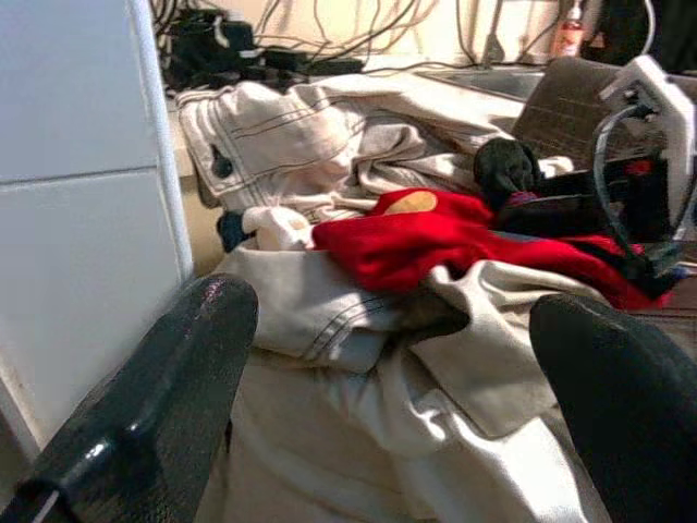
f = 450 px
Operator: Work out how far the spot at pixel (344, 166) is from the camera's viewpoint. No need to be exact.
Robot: 38 centimetres
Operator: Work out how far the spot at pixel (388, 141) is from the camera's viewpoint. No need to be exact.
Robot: 40 centimetres
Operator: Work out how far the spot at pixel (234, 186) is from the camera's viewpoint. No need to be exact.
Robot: 35 centimetres
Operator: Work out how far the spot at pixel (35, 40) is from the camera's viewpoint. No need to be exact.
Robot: 23 centimetres
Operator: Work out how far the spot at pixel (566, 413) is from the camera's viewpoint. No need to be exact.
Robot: 9 centimetres
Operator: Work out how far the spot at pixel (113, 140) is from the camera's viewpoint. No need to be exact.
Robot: 27 centimetres
